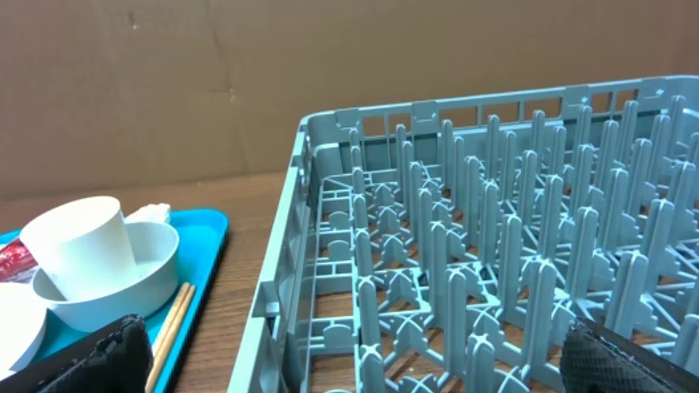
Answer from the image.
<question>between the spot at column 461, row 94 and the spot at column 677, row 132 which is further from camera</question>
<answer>My answer is the spot at column 461, row 94.</answer>
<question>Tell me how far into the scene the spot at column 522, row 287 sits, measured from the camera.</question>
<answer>I'd estimate 33.5 cm.</answer>
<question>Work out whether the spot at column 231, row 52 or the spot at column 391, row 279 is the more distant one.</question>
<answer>It's the spot at column 231, row 52.</answer>
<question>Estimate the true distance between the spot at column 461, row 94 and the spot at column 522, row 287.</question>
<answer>~33.1 cm</answer>
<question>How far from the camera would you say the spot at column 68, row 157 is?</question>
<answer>Roughly 63.1 cm from the viewpoint.</answer>
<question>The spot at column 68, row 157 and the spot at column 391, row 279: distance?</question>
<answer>Looks like 53.7 cm.</answer>
